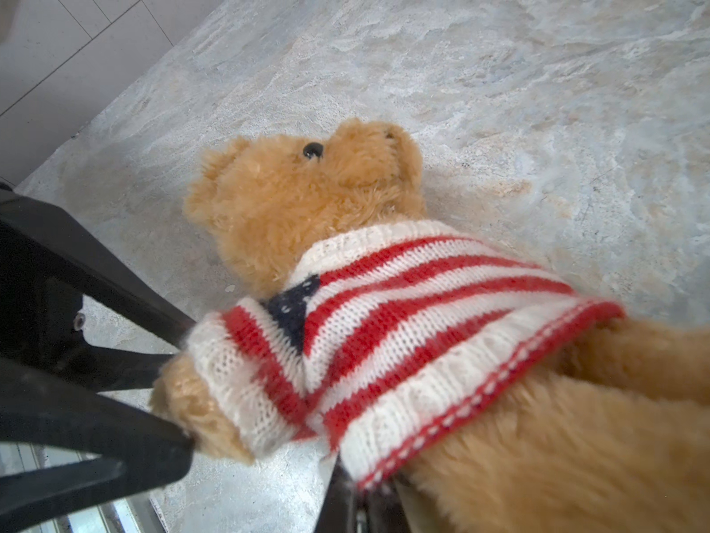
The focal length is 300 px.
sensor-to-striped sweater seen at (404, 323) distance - 3.3 inches
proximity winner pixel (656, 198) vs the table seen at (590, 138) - Pixel (656, 198)
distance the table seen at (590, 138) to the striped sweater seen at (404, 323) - 9.5 inches
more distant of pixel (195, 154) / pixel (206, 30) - Pixel (206, 30)
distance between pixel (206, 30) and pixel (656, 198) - 23.6 inches
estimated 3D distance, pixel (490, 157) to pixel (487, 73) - 3.8 inches
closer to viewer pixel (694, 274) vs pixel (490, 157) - Pixel (694, 274)
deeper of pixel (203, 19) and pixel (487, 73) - Pixel (203, 19)
